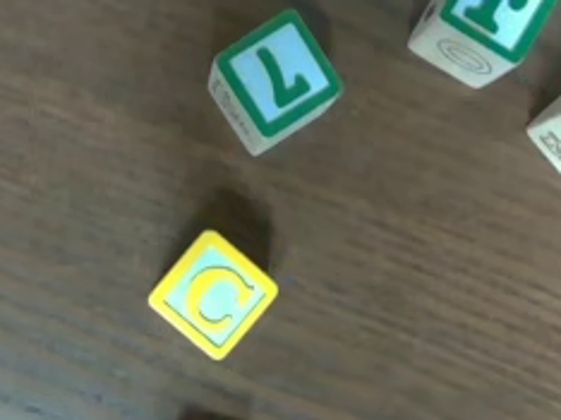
If the yellow cube at (x=216, y=291) were picked up and set down at the block at (x=483, y=20), it would have traveled across the image to the right.
Along the image's vertical axis, the yellow cube at (x=216, y=291) is displaced from the block at (x=483, y=20) in this direction: down.
